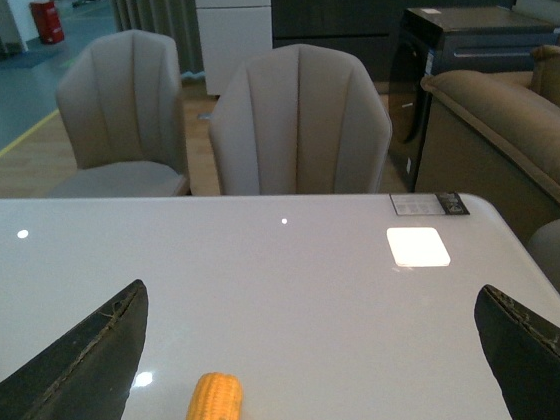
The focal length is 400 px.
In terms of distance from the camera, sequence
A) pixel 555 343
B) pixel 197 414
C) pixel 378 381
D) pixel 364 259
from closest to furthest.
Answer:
pixel 555 343 < pixel 197 414 < pixel 378 381 < pixel 364 259

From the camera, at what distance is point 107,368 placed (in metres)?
0.079

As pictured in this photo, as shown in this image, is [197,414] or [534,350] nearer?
[534,350]

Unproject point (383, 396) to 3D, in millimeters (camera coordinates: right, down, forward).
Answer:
(116, 210, 446)

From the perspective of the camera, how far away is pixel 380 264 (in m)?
0.641

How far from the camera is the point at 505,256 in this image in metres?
0.656

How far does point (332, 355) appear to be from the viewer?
0.493 metres

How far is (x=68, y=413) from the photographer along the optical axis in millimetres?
69

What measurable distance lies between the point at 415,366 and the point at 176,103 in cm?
109.8

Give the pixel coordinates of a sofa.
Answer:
[503,124]

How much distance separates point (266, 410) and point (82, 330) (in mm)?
394

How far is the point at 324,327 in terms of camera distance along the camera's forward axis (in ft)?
1.748

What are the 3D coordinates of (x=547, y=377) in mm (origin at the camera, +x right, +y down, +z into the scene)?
(52, 32, 77)

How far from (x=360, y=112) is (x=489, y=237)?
42.4cm

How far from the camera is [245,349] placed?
1.634 feet

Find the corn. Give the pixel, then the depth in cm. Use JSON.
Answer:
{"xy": [213, 409], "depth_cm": 36.6}

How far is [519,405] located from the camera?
0.276 ft

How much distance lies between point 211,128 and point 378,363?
690 millimetres

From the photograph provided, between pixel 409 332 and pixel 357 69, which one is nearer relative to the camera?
pixel 409 332
